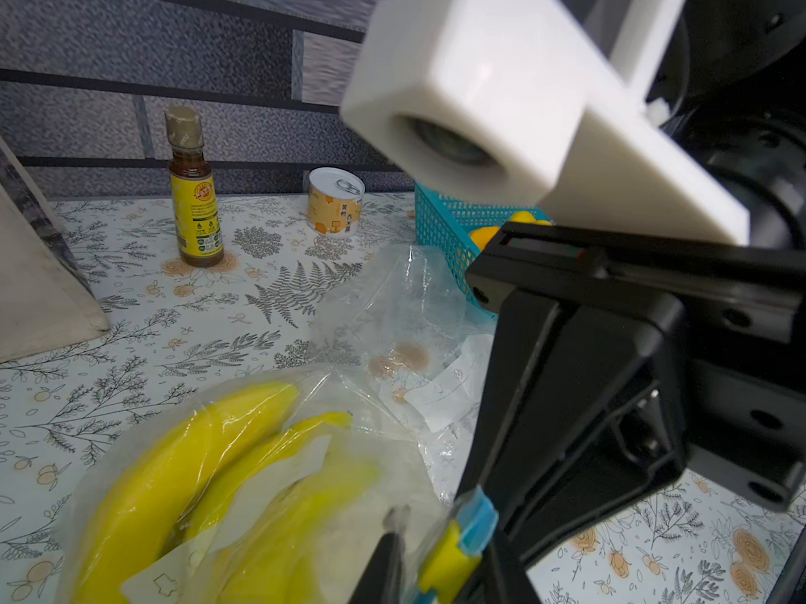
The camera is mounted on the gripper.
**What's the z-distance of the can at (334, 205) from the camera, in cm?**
about 51.3 centimeters

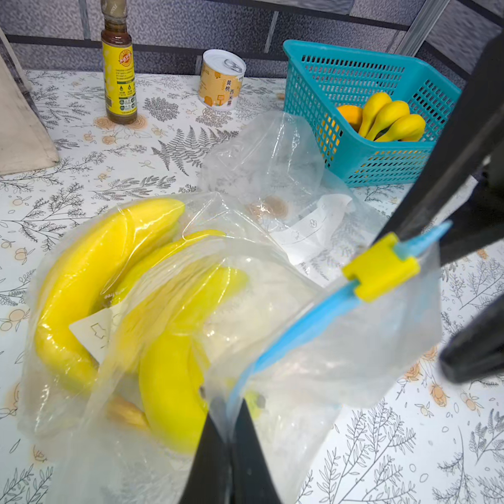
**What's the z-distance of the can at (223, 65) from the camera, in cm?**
about 46.9 centimeters

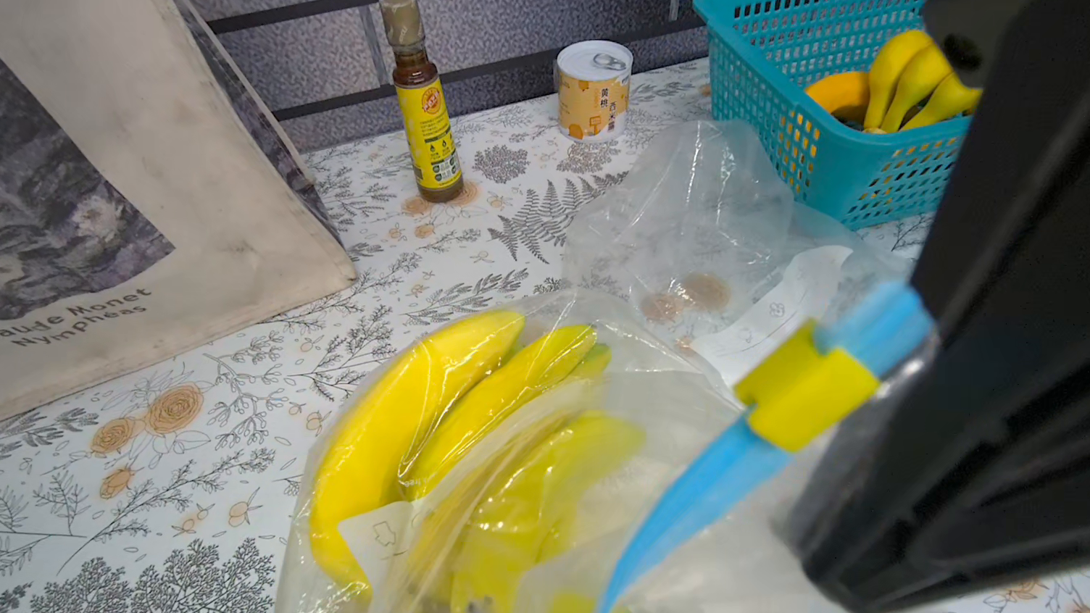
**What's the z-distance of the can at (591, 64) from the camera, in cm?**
about 47.9 centimeters

